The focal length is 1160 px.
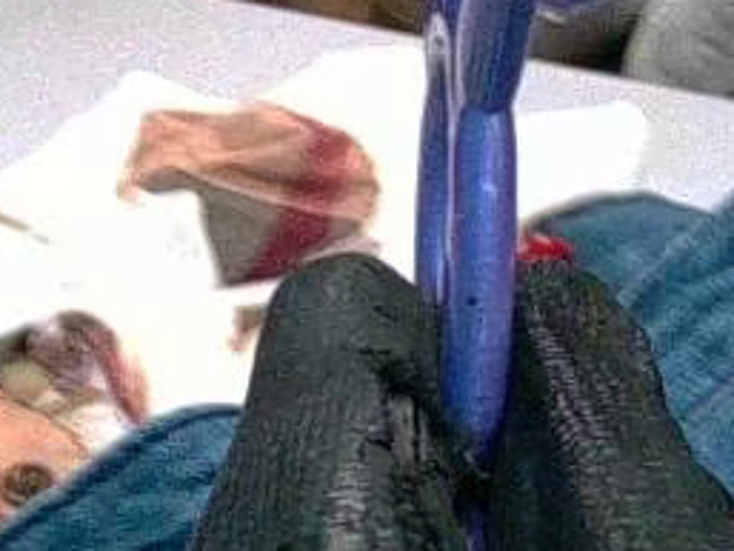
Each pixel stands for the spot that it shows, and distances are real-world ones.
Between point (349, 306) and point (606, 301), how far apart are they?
0.066ft

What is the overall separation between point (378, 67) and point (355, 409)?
1.574 feet

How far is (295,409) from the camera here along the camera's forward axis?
0.229 feet

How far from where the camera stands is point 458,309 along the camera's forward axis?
82 mm

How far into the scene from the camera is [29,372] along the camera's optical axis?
0.864 ft

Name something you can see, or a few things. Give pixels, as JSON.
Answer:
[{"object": "purple plastic hanger", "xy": [455, 101]}]

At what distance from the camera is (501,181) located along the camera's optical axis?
8.4 centimetres

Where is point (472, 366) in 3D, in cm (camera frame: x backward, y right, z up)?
(-8.0, 0.7, -0.6)

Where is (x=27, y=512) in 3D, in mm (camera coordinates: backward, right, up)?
(-181, -53, -37)

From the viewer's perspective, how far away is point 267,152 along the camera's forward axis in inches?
13.97

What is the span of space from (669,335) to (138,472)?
12.1 centimetres

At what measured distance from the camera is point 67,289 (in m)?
0.325

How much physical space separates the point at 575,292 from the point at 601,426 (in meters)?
0.016

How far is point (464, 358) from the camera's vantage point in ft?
0.265

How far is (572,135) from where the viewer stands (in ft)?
1.615
